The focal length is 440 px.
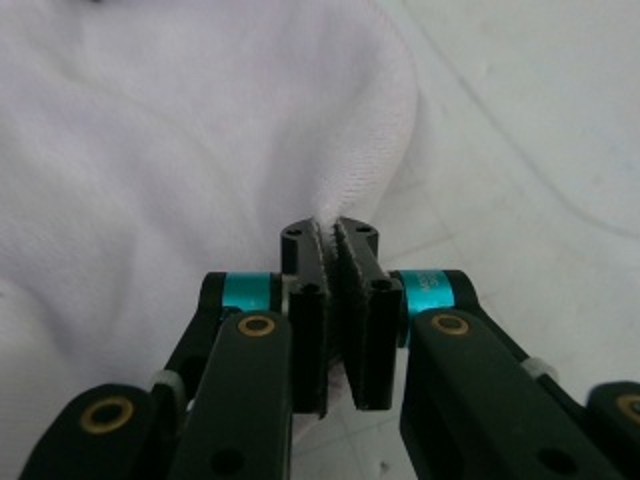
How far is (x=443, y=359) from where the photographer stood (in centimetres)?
6.4

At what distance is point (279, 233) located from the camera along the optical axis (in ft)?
0.35

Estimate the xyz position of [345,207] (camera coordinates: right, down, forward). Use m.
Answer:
(0.006, -0.008, 0.105)

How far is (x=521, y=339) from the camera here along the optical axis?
11.1 cm

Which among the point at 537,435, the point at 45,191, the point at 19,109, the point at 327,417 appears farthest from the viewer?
the point at 19,109

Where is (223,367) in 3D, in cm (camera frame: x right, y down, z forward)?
(-1.4, 1.8, 5.9)

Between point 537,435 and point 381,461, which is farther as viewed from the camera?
point 381,461

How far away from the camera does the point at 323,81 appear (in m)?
0.13

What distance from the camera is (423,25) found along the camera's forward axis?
0.541 ft

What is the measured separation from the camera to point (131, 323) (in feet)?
0.32

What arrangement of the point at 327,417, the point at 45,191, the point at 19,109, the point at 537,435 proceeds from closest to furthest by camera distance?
1. the point at 537,435
2. the point at 327,417
3. the point at 45,191
4. the point at 19,109

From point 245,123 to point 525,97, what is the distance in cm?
9.1

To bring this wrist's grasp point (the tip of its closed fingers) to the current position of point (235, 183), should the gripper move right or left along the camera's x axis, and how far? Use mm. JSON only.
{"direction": "left", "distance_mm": 22}

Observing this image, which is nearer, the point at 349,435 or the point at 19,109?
the point at 349,435

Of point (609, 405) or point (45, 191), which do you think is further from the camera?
point (45, 191)

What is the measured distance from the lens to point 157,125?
0.13 metres

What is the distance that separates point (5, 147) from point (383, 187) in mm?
117

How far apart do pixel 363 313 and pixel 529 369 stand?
0.086 ft

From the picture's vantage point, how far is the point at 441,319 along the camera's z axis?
72 mm

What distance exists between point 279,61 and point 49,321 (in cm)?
10.7

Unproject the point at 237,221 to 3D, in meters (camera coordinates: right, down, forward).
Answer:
(-0.021, -0.005, 0.110)

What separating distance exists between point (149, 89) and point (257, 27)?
0.150 feet

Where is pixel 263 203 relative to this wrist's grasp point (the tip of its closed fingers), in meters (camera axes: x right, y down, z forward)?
(-0.013, -0.016, 0.002)

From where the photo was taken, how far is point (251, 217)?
0.11 m

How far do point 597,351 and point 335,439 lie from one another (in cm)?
6.6

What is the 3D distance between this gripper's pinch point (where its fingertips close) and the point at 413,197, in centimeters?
3.7

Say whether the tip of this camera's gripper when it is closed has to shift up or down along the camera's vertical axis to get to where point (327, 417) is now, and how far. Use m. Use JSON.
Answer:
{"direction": "down", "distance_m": 0.031}
